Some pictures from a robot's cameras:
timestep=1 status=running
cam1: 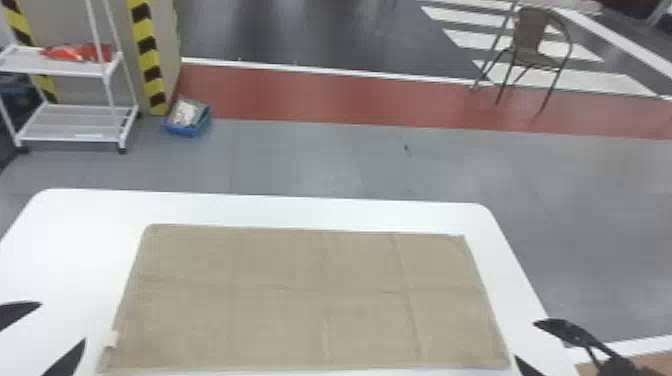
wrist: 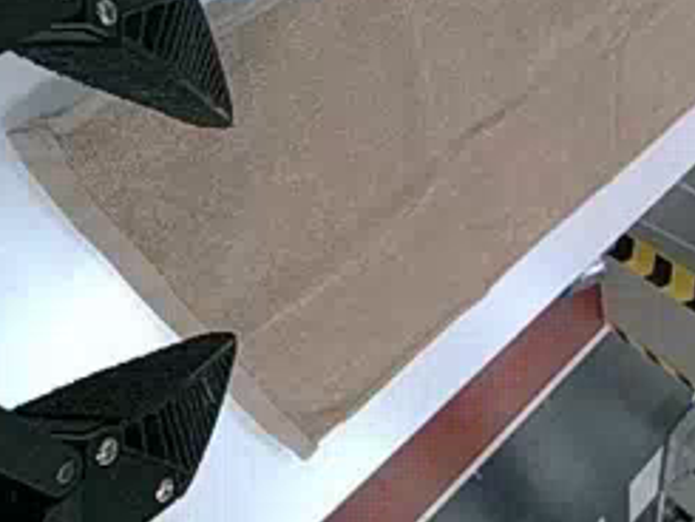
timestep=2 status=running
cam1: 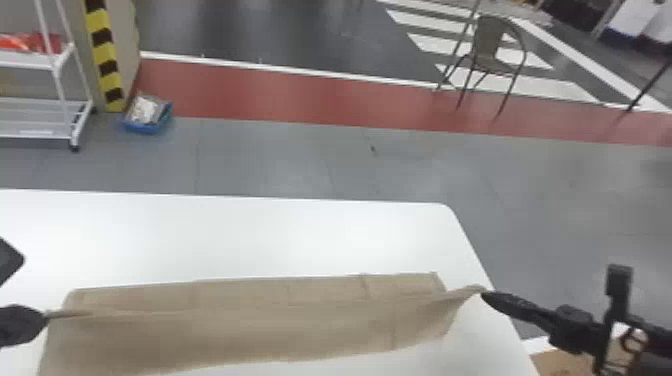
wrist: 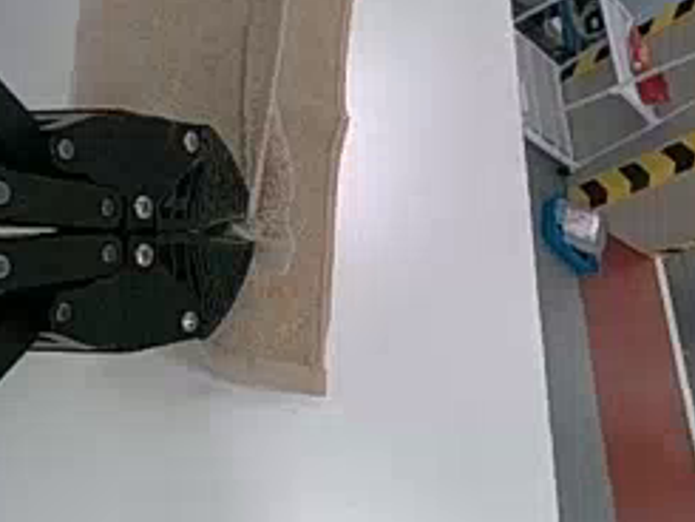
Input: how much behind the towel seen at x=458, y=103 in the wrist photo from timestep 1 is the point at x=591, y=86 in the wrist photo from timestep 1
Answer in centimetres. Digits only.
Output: 7.4
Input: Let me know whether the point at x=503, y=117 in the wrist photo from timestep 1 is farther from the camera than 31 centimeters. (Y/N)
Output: Y
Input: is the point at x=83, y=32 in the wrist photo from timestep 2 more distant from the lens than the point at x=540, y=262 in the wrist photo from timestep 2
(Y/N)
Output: N
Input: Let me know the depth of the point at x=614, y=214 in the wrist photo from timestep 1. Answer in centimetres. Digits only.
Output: 62.9
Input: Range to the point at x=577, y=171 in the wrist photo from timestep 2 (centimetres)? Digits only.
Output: 247.4
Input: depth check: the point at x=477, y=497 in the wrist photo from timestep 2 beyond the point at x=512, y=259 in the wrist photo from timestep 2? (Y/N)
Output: N
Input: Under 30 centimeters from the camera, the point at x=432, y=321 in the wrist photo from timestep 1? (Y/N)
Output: N
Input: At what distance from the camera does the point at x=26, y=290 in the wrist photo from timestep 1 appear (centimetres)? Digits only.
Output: 31.5
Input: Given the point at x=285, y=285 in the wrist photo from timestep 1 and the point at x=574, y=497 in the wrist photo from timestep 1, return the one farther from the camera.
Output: point at x=574, y=497 in the wrist photo from timestep 1
